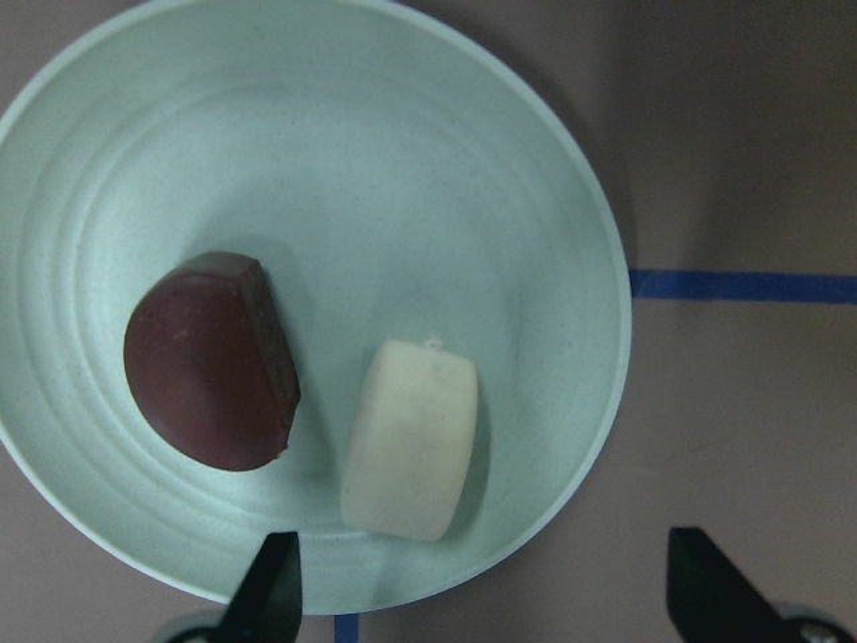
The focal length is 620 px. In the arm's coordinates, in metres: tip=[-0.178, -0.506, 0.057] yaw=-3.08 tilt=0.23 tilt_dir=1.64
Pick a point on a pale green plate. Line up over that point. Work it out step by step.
Pale green plate: at (343, 144)
Where the gripper would land: (471, 465)
Offset right in the image: about -0.038 m
Offset up in the image: about 0.098 m
Image right, in the arm's axes = (cos(yaw), sin(yaw)) = (cos(-3.08), sin(-3.08)) = (-0.998, -0.062)
Image up, in the arm's axes = (-sin(yaw), cos(yaw)) = (0.062, -0.998)
Move = offset right * image right + offset up * image up = -0.038 * (-0.998, -0.062) + 0.098 * (0.062, -0.998) = (0.044, -0.095) m
New position = tip + move = (-0.178, -0.506) + (0.044, -0.095) = (-0.134, -0.601) m
Distance to move = sqrt(0.044^2 + (-0.095)^2) = 0.105 m
Lined up before the move (within 0.02 m)? 0.105 >= 0.02, so no
